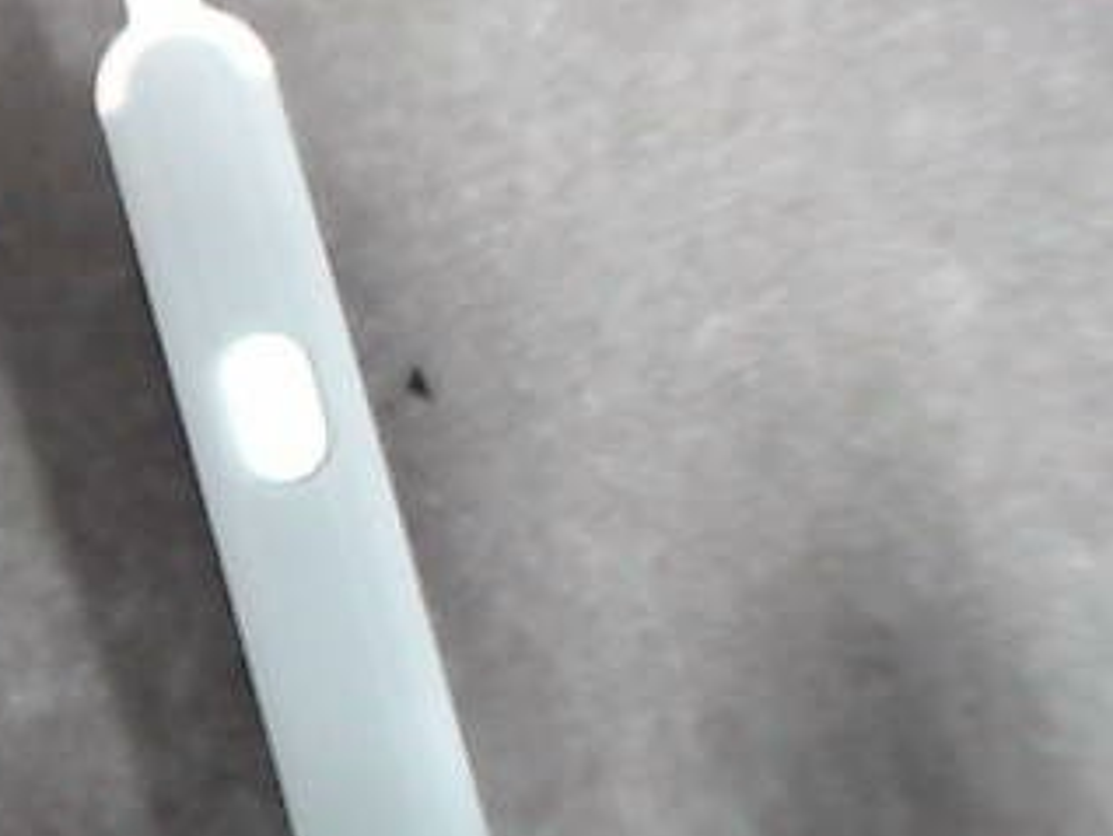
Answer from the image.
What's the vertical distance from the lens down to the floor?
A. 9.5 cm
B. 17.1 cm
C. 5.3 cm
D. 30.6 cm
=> B
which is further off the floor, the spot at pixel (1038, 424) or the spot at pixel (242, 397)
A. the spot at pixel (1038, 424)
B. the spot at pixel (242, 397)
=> B
